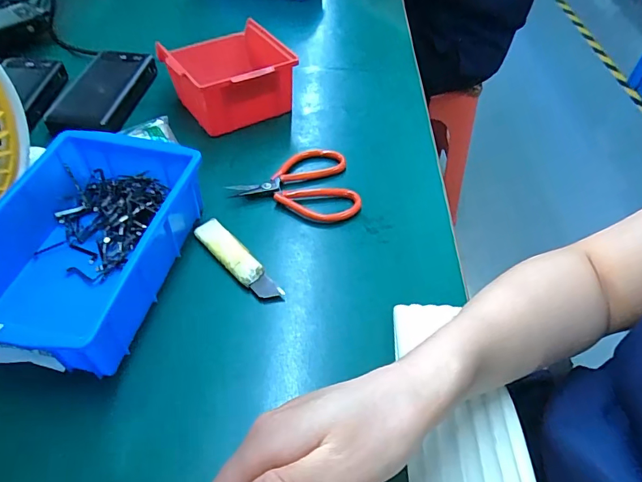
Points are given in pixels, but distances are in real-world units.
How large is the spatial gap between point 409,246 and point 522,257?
237.7cm

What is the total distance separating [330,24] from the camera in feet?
2.418

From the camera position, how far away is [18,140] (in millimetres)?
380

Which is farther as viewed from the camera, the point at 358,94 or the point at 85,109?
the point at 358,94

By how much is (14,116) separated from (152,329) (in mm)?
209

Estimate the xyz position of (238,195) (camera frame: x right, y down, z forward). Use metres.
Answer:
(-0.082, -0.045, 0.449)

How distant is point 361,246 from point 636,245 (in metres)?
0.215

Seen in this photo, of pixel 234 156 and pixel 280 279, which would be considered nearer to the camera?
pixel 280 279

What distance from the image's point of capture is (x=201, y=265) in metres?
0.396

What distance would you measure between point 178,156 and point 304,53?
0.342 meters

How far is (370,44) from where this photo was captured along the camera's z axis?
71.6 cm

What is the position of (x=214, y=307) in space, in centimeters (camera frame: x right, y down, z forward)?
(-8.8, 5.5, 37.5)

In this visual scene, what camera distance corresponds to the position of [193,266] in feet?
1.300

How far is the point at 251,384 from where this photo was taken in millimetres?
328

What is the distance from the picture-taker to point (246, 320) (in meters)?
0.363

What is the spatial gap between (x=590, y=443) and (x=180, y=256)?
0.339 meters

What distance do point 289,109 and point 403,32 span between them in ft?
1.084

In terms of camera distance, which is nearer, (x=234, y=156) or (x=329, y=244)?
(x=329, y=244)

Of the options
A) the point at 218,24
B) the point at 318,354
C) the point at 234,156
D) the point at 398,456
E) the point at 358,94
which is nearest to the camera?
the point at 398,456

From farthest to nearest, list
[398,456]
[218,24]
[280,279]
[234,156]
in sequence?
[218,24] > [234,156] > [280,279] > [398,456]

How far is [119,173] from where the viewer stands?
1.403 feet

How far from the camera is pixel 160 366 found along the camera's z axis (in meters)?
0.335

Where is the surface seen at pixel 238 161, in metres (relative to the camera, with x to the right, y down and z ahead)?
(-0.090, -0.086, 0.493)
